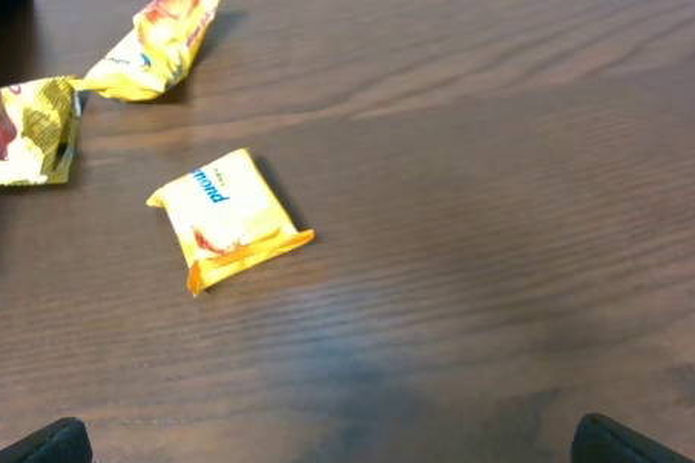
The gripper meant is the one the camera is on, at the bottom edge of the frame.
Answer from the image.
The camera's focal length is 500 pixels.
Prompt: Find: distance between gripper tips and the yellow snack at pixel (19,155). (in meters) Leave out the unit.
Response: 0.249

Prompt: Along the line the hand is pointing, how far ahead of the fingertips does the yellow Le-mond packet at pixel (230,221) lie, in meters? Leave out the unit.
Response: 0.146

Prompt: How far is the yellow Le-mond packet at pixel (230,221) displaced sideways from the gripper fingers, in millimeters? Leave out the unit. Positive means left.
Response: 44

